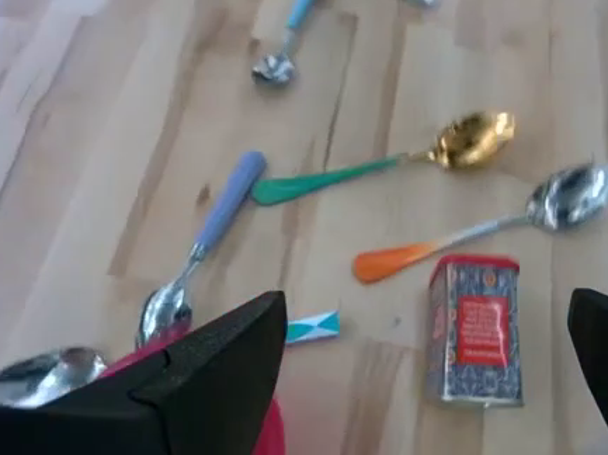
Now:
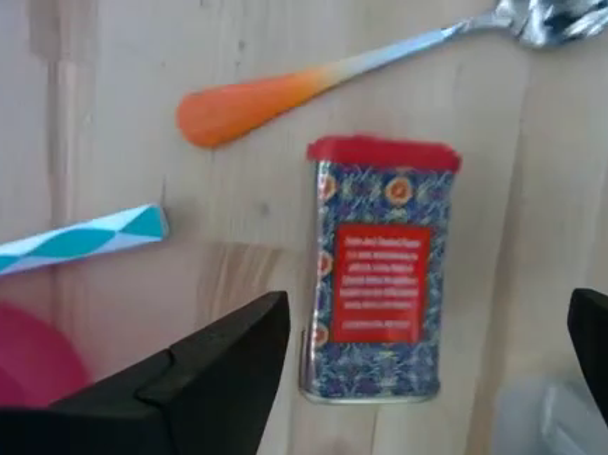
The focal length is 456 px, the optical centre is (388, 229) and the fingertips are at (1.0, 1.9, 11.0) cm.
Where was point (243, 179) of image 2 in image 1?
[384, 302]
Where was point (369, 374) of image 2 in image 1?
[481, 384]
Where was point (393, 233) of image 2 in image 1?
[488, 301]
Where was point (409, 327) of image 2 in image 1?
[501, 355]
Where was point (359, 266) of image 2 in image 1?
[470, 318]
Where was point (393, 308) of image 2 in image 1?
[491, 343]
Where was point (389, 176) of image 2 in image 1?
[483, 269]
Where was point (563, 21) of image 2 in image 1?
[565, 212]
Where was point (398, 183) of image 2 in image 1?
[488, 274]
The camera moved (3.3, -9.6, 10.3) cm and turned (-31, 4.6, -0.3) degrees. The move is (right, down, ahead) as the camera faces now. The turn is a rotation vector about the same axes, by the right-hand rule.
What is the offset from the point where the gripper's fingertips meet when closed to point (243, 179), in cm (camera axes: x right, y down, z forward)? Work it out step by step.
Same point in image 1: (384, 302)
Lens distortion: small
Without the rotation = (384, 302) rotated by (31, -4.6, 0.3) degrees = (345, 45)
Shift in y = 45 − 179 = -134 px
Pixels from centre = 45 − 229 = -184 px
Depth = (focal length × move down − pixels from centre × move ahead) ÷ shift = (456 × (-9.6) − (-184) × 10.3) ÷ (-134) = (-4377.6 − (-1895.2)) ÷ (-134) = -2482.4 ÷ (-134) = 18.5 cm
Right of the camera = (x − centre x) × depth ÷ focal length = (243 − 388) × 18.5 ÷ 456 = -5.9 cm
Down from the camera = (y − centre y) × depth ÷ focal length = (179 − 229) × 18.5 ÷ 456 = -2.0 cm
Offset = (right, down, depth) − fingertips = (-5.9, -2.0, 18.5) − (1.0, 1.9, 11.0) = (-6.9, -3.9, 7.5) cm
Between the fingers? no
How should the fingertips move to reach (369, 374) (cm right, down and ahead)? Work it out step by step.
Same point in image 1: (481, 384)
Lens distortion: small
Without the rotation = (481, 384) rotated by (31, -4.6, 0.3) degrees = (440, 130)
Shift in y = 130 − 374 = -244 px
Pixels from centre = 130 − 229 = -99 px
Depth = (focal length × move down − pixels from centre × move ahead) ÷ shift = (456 × (-9.6) − (-99) × 10.3) ÷ (-244) = (-4377.6 − (-1019.7)) ÷ (-244) = -3357.9 ÷ (-244) = 13.8 cm
Right of the camera = (x − centre x) × depth ÷ focal length = (369 − 388) × 13.8 ÷ 456 = -0.6 cm
Down from the camera = (y − centre y) × depth ÷ focal length = (374 − 229) × 13.8 ÷ 456 = 4.4 cm
Offset = (right, down, depth) − fingertips = (-0.6, 4.4, 13.8) − (1.0, 1.9, 11.0) = (-1.6, 2.5, 2.8) cm
Between the fingers? no
